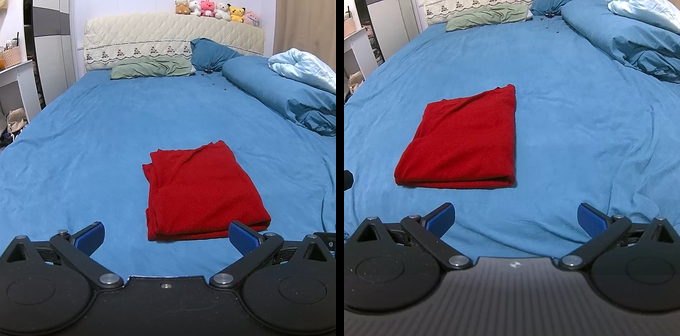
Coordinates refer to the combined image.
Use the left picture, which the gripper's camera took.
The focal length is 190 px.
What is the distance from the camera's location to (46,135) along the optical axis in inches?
22.66

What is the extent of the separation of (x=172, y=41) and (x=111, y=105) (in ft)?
3.85

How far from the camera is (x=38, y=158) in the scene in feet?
1.56

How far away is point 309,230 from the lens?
29.3cm

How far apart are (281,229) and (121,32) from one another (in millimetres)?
1879

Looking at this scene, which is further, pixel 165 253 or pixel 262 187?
pixel 262 187

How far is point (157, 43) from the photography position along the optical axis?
59.02 inches

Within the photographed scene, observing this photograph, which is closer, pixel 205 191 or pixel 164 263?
pixel 164 263

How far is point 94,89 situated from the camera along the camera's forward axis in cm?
105.3

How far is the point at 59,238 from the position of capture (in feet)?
0.28

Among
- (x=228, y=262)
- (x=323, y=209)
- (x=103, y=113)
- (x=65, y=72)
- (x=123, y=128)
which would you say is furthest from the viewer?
(x=65, y=72)

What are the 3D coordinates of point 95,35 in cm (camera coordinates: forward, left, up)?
(139.1, 67.8, 126.5)

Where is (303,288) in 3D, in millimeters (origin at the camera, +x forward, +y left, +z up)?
(44, -47, -40)

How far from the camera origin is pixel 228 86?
1111 mm

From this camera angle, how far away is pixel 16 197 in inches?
13.79

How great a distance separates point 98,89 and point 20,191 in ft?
2.83

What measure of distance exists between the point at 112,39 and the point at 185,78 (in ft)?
2.85

